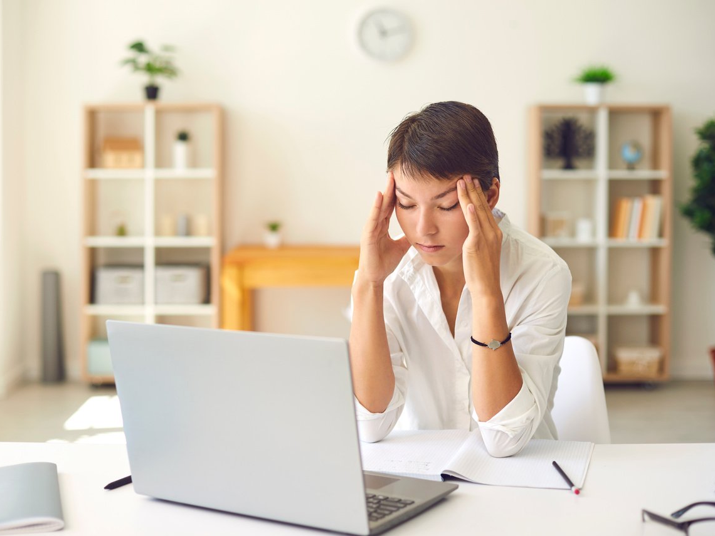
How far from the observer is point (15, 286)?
15.8ft

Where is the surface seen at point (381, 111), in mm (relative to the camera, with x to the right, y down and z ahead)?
(141, -936, 4928)

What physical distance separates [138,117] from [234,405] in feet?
13.7

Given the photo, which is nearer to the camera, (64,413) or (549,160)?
(64,413)

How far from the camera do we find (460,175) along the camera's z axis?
1478 millimetres

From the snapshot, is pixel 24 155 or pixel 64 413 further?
pixel 24 155

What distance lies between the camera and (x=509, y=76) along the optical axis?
4935 mm

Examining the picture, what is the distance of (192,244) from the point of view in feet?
15.3

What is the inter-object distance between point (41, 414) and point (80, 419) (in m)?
0.25

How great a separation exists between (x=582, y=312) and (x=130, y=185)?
2.80 m

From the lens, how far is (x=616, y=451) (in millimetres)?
1371

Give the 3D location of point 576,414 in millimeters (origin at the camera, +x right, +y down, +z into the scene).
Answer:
(444, 296, 1670)

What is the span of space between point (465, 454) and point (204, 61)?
4019 millimetres

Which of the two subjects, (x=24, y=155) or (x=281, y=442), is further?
(x=24, y=155)

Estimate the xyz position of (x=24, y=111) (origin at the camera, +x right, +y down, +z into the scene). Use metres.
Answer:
(-1.99, -0.94, 4.87)

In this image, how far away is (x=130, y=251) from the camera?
5008 mm

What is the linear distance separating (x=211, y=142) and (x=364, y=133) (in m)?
0.92

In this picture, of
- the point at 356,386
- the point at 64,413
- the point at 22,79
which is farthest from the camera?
the point at 22,79

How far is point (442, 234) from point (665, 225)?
3.67m

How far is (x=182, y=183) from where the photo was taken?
4950 mm

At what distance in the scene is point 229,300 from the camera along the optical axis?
452cm

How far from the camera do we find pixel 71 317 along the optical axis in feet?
16.4

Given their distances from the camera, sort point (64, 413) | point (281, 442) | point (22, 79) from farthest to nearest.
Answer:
point (22, 79), point (64, 413), point (281, 442)
